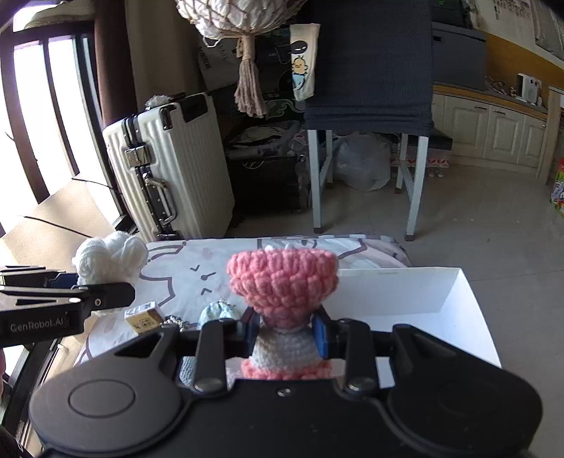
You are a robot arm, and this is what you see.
### Estimate depth: the spot at (x=497, y=308). Answer in cm. No need to be exact. Answer in JSON.
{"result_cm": 58}

### Say the depth of the spot at (x=207, y=260). Answer in cm. No need to be exact. Answer in JSON.
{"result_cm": 62}

### Between the spot at (x=190, y=394) and the spot at (x=367, y=273), which is at greater depth? Answer in JSON.
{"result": "spot at (x=367, y=273)"}

### What's the depth to the spot at (x=285, y=50) (cm)? No need to be exact. Answer in JSON.
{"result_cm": 115}

